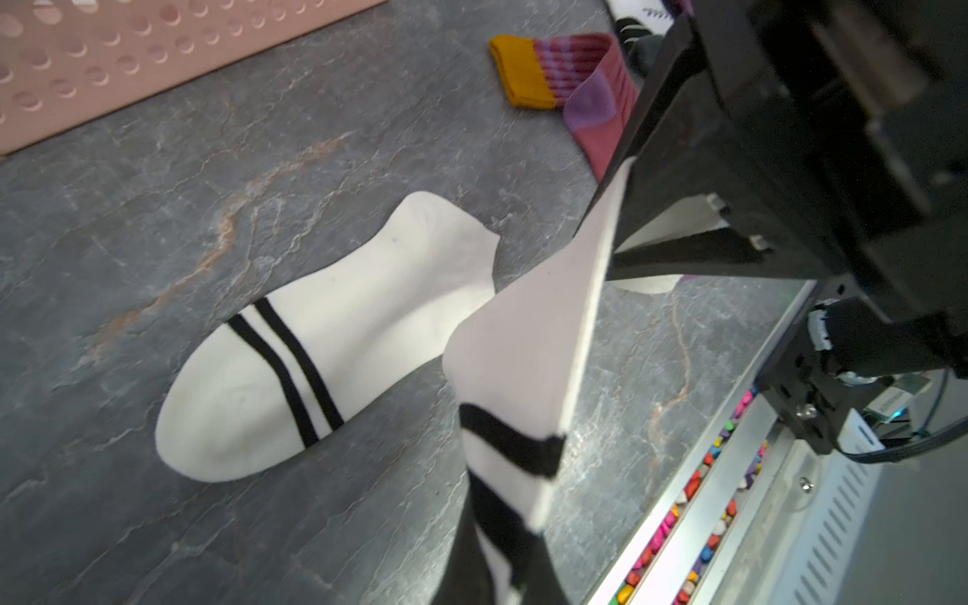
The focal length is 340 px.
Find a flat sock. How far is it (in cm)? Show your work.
Pixel: (324, 341)
Edges: (285, 285), (369, 403)
Size in pixels = sqrt((369 - 285)^2 + (403 - 285)^2) = 145 px
Physical size ≈ 7.8 cm
Distance from the camera = focal length * physical size / size in pixels = 340 * 7.8 / 145 = 18.3 cm
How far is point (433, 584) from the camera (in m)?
0.166
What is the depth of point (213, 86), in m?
0.218
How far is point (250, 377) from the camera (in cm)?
17.1
